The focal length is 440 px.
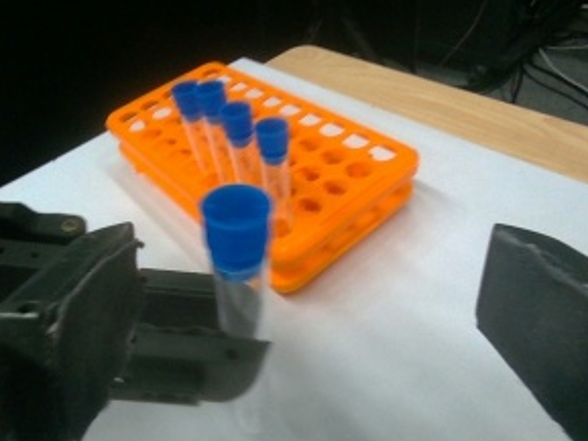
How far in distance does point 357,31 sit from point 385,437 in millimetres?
1423

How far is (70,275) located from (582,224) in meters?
0.311

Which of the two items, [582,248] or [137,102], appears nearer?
[582,248]

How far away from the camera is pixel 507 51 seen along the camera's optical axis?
4.904 ft

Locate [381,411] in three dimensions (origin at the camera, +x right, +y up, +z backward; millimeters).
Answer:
(43, -95, -221)

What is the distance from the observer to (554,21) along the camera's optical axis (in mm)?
1653

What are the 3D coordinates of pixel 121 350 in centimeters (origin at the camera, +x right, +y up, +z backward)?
(-3.2, -2.4, -7.9)

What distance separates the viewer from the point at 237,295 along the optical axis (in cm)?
10.9

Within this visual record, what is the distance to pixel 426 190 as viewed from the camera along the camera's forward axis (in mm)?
329

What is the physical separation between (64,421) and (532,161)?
387 mm

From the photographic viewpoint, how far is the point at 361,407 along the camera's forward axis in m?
0.223

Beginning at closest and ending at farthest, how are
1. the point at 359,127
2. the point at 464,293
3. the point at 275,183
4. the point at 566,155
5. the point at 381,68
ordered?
1. the point at 275,183
2. the point at 464,293
3. the point at 359,127
4. the point at 566,155
5. the point at 381,68

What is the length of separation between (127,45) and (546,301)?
1084 millimetres

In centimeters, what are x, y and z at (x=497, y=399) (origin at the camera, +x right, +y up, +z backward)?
(9.8, -8.7, -21.9)

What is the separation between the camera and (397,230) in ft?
1.000

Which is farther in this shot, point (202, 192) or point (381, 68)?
point (381, 68)

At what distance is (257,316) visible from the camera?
11.6cm

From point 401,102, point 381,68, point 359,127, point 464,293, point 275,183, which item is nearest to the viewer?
point 275,183

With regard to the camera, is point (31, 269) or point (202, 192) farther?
point (202, 192)

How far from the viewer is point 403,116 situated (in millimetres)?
434

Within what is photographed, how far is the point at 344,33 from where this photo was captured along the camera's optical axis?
57.44 inches

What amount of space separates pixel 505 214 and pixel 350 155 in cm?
11.1

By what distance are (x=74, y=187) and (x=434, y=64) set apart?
133.6 cm
